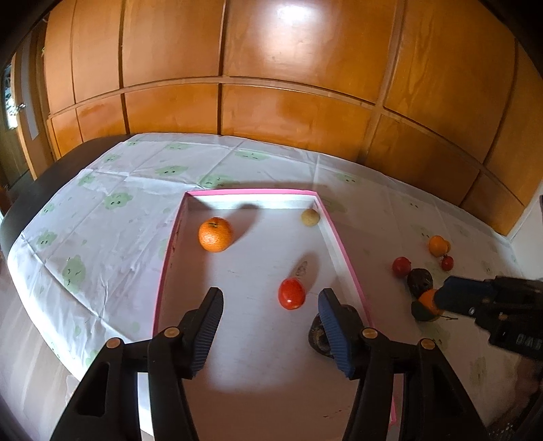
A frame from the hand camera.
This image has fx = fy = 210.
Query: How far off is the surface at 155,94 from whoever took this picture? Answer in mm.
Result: Approximately 432mm.
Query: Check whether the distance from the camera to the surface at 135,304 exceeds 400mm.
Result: No.
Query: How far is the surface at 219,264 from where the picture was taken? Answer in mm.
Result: Approximately 221mm.
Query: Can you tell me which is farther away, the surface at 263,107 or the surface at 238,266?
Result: The surface at 263,107.
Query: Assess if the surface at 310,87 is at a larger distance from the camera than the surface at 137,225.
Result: Yes.
